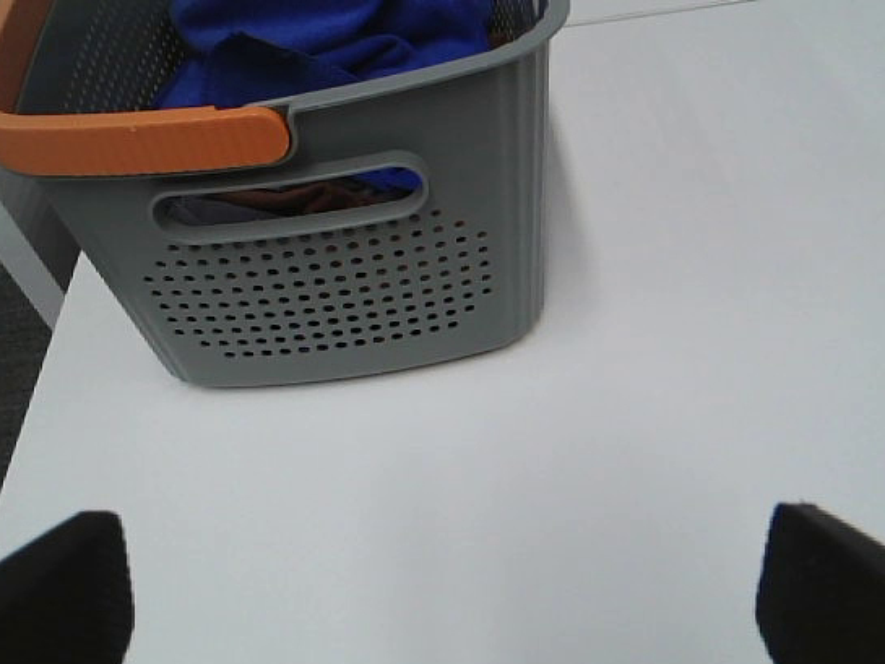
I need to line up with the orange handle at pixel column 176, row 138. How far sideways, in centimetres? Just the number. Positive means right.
-10.1
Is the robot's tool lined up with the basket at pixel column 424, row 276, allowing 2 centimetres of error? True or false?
False.
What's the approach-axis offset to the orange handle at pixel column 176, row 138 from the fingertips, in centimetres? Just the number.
22.2
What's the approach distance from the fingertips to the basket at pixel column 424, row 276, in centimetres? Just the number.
28.9
